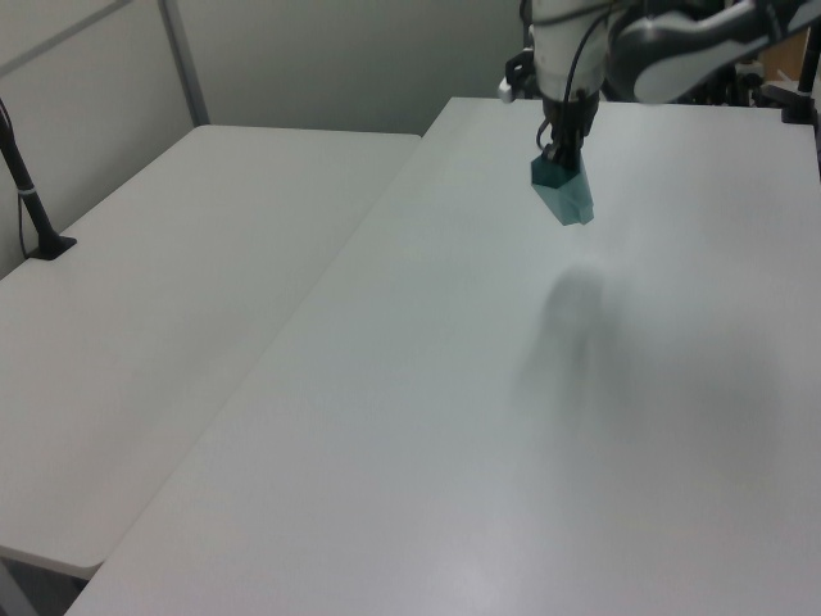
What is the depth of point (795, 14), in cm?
80.5
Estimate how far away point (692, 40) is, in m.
0.826
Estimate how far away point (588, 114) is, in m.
1.042
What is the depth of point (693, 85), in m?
0.866
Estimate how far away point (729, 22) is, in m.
0.815
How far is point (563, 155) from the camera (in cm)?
110.0
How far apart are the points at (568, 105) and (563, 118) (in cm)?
2.8
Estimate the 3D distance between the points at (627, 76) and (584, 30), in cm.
8.3
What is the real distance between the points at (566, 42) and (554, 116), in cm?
14.7
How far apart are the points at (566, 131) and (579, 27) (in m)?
0.195
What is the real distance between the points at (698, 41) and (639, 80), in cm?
6.9
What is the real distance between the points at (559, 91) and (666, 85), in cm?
16.6
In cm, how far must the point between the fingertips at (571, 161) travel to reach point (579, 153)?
2.4
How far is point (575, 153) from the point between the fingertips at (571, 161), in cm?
4.2
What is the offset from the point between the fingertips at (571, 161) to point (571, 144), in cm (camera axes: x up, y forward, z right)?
1.2, -6.6, -1.3
